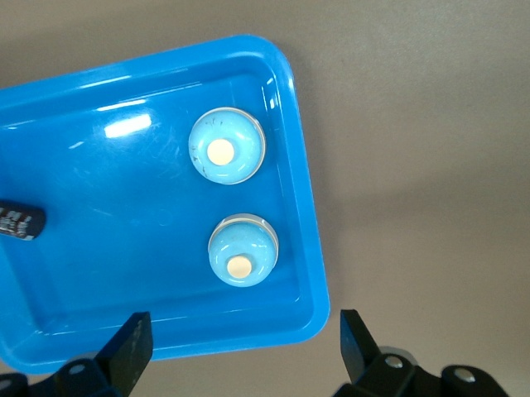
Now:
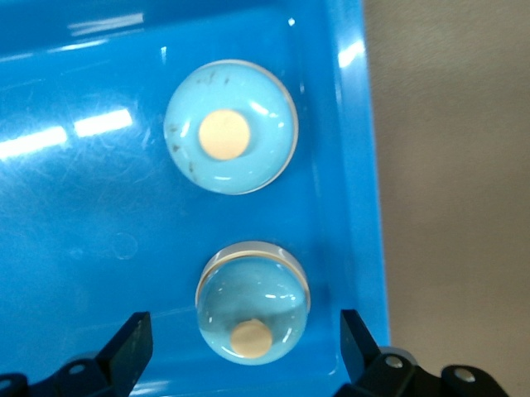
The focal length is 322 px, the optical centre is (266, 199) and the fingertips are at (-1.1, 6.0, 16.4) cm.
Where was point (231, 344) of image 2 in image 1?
[228, 270]
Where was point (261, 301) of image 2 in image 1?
[246, 246]
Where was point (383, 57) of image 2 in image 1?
[316, 100]
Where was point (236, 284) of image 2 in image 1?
[231, 236]
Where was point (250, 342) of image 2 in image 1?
[239, 269]
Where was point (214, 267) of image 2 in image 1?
[219, 228]
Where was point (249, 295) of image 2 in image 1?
[239, 243]
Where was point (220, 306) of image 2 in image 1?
[222, 249]
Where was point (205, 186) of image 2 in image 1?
[212, 180]
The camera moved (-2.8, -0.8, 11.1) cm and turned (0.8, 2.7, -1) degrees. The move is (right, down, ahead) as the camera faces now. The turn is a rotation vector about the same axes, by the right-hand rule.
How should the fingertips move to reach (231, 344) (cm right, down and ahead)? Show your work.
Same point in image 1: (228, 270)
Lens distortion: small
With the camera's turn undone = (228, 270) rotated by (-0.8, -2.7, 1) degrees = (211, 274)
Disparity in y = 274 - 344 = -70 px
Pixels from centre = 274 - 199 = 75 px
Depth = (focal length * move down - pixels from centre * move ahead) / disparity = (322 * (-0.8) - 75 * 11.1) / (-70) = (-257.6 - 832.5) / (-70) = -1090.1 / (-70) = 15.6 cm
Right of the camera = (x - centre x) * depth / focal length = (231 - 266) * 15.6 / 322 = -1.7 cm
Down from the camera = (y - centre y) * depth / focal length = (344 - 199) * 15.6 / 322 = 7.0 cm
From the fingertips = (right, down, depth) - fingertips = (-1.7, 7.0, 15.6) - (-1.1, 6.0, 16.4) = (-0.6, 1.0, -0.8) cm
Between the fingers? maybe
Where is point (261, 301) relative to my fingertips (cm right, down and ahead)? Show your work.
Same point in image 1: (246, 246)
Lens distortion: small
With the camera's turn undone = (246, 246) rotated by (-0.8, -2.7, 1) degrees = (230, 250)
Disparity in y = 250 - 301 = -51 px
Pixels from centre = 250 - 199 = 51 px
Depth = (focal length * move down - pixels from centre * move ahead) / disparity = (322 * (-0.8) - 51 * 11.1) / (-51) = (-257.6 - 566.1) / (-51) = -823.7 / (-51) = 16.2 cm
Right of the camera = (x - centre x) * depth / focal length = (261 - 266) * 16.2 / 322 = -0.3 cm
Down from the camera = (y - centre y) * depth / focal length = (301 - 199) * 16.2 / 322 = 5.1 cm
From the fingertips = (right, down, depth) - fingertips = (-0.3, 5.1, 16.2) - (-1.1, 6.0, 16.4) = (0.8, -0.9, -0.2) cm
Between the fingers? yes
